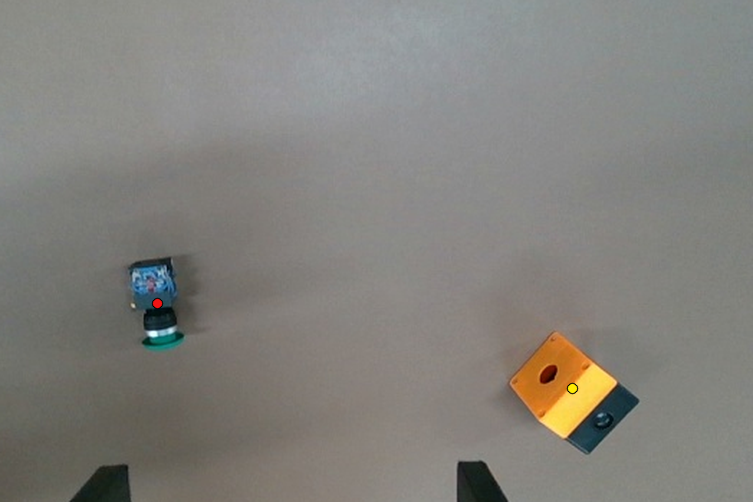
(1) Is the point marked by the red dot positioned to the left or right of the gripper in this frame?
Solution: left
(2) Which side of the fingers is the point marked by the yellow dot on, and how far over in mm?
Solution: 229 mm to the right
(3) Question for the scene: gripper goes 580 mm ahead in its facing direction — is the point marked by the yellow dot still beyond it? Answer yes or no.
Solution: no
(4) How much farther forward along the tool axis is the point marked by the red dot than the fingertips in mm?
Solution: 325 mm
